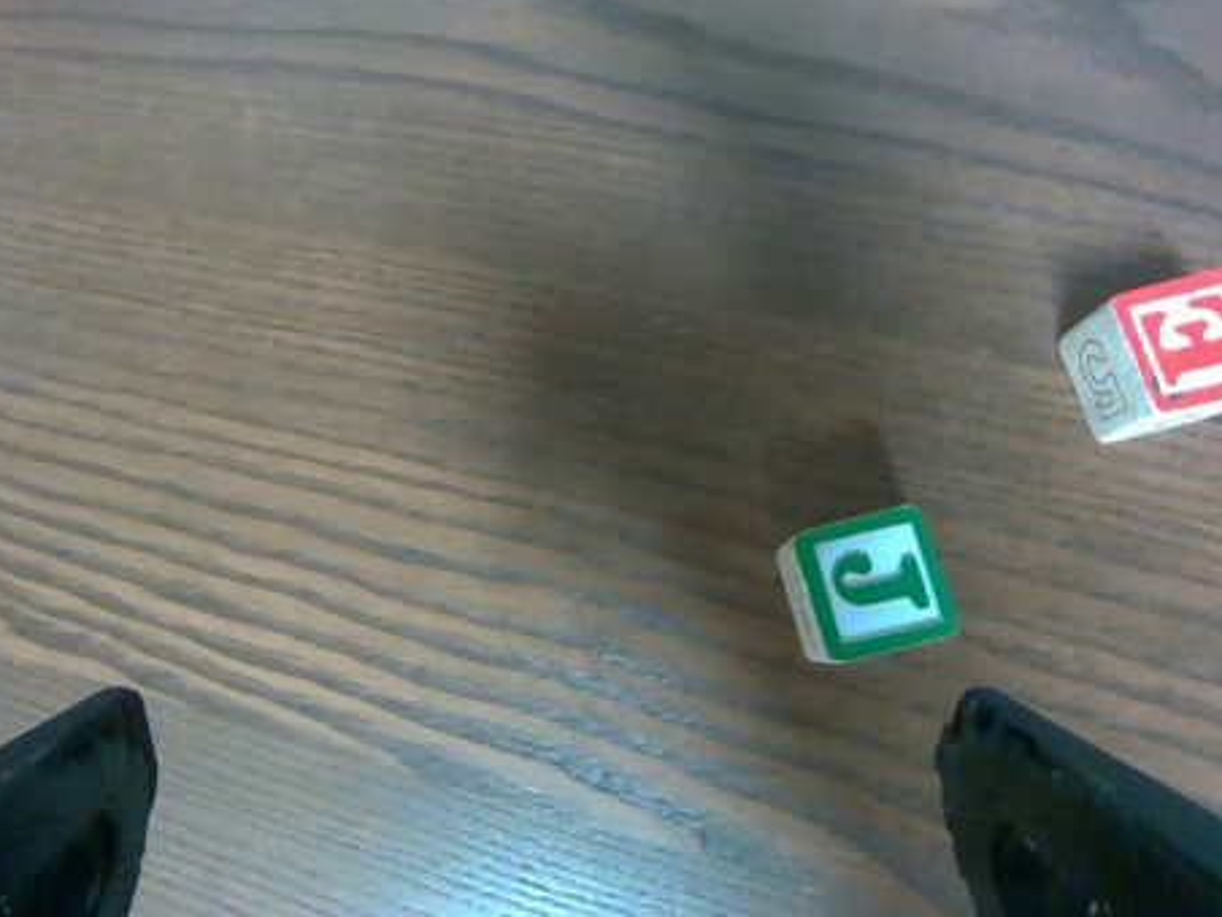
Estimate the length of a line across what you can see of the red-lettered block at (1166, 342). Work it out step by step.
Actual size ≈ 3.2 cm
Edge pixels: (1146, 288), (1195, 420)
Size in pixels = √((1195 − 1146)² + (420 − 288)²) = 141 px
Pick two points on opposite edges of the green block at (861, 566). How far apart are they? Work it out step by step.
Actual size ≈ 3.0 cm
Edge pixels: (849, 519), (884, 653)
Size in pixels = √((884 − 849)² + (653 − 519)²) = 138 px
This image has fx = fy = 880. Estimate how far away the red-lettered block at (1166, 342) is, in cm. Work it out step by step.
Depth = focal length × actual size / size in pixels = 880 × 3.2 / 141 = 20.0 cm
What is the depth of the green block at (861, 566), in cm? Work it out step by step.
Depth = focal length × actual size / size in pixels = 880 × 3.0 / 138 = 19.1 cm
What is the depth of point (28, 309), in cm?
27.6
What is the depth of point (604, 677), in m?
0.228
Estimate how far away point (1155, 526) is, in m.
0.219
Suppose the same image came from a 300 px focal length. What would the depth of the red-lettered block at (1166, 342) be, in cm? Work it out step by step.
Depth = focal length × actual size / size in pixels = 300 × 3.2 / 141 = 6.8 cm
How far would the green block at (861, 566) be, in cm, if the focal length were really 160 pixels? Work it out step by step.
Depth = focal length × actual size / size in pixels = 160 × 3.0 / 138 = 3.5 cm
